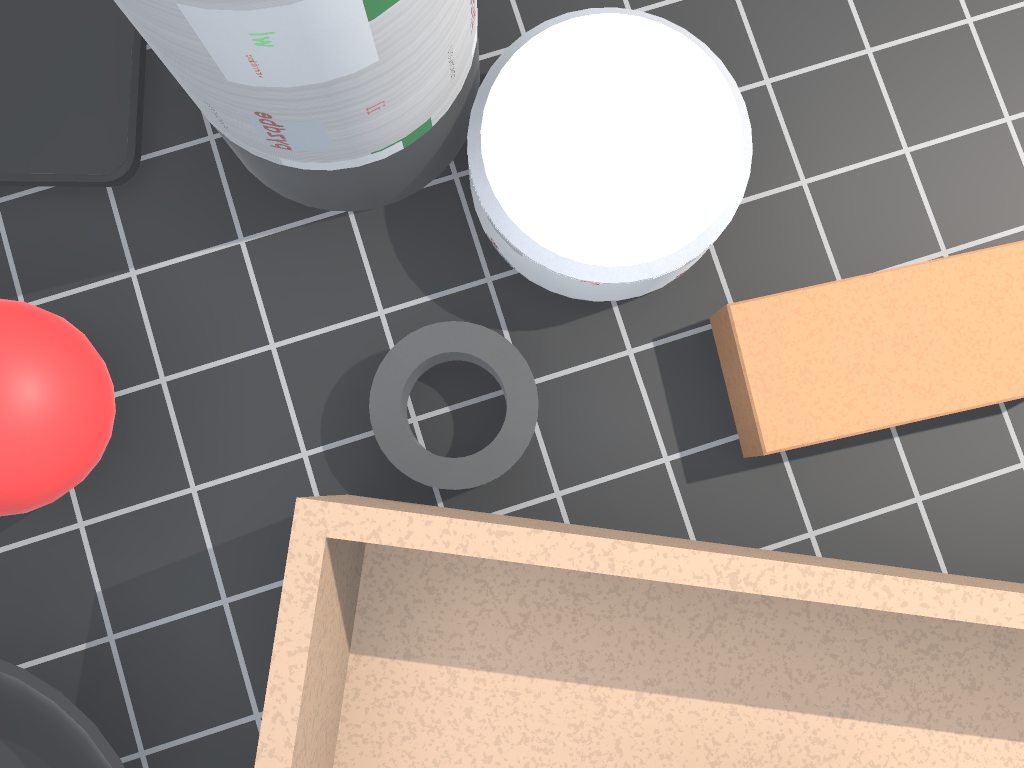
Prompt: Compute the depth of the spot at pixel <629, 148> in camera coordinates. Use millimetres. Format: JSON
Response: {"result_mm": 271}

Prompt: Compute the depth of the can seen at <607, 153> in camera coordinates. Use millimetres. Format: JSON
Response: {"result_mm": 270}

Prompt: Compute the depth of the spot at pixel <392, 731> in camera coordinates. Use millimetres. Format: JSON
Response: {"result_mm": 283}

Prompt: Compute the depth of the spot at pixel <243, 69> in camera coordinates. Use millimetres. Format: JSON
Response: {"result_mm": 200}

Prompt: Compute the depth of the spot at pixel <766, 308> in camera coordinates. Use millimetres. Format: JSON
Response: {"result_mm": 277}

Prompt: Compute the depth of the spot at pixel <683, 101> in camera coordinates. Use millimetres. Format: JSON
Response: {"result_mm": 273}

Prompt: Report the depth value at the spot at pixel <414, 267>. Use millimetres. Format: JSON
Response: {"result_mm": 302}

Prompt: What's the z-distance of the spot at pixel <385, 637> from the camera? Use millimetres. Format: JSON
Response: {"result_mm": 286}

